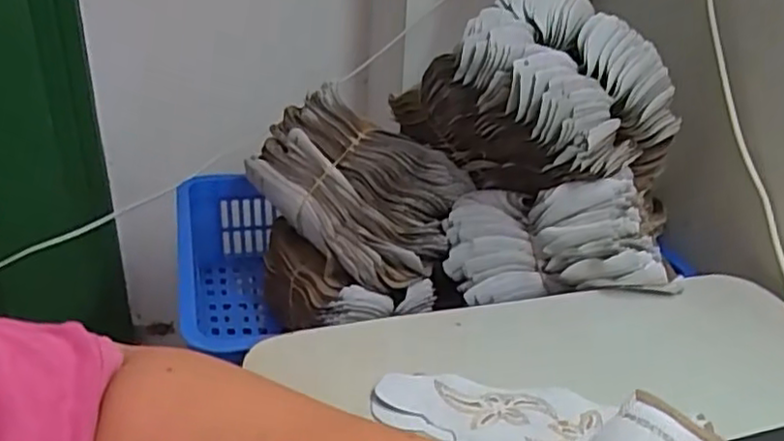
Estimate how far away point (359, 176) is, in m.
0.831
